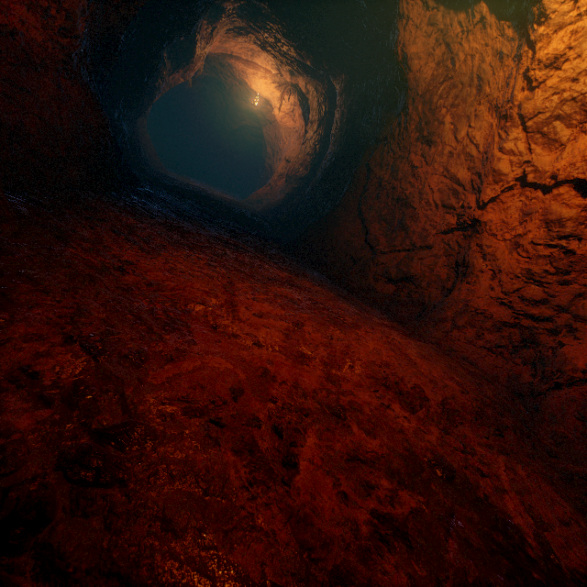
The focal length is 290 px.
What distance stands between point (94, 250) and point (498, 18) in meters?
5.26

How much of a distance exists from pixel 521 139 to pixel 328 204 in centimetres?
484

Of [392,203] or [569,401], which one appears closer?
[569,401]

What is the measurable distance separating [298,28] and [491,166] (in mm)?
6226

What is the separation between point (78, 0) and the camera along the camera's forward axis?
288cm

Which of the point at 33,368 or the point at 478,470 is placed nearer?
the point at 33,368

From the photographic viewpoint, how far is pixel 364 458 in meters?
1.48

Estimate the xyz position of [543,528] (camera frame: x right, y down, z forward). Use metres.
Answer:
(1.33, 1.26, 1.57)

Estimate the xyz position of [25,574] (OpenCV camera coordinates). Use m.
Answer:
(-0.62, 0.65, 0.68)

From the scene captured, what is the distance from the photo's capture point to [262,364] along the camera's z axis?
1.84 m

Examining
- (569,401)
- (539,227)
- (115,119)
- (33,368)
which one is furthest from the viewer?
(115,119)

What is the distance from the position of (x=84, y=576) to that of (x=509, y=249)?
4435mm

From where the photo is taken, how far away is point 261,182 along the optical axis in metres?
15.7

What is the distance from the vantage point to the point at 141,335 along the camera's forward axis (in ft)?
5.35

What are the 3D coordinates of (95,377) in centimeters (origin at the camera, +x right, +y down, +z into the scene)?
(-83, 35, 123)

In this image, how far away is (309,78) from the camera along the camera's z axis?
908 centimetres

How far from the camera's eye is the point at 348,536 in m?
1.09

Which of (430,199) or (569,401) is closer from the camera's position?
(569,401)

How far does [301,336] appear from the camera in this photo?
2.46 m

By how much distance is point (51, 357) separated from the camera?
4.07ft

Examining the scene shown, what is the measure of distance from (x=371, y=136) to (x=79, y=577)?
818 cm

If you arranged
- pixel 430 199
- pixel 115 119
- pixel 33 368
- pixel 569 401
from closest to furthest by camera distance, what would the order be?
pixel 33 368
pixel 569 401
pixel 430 199
pixel 115 119

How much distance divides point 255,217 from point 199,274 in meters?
5.66
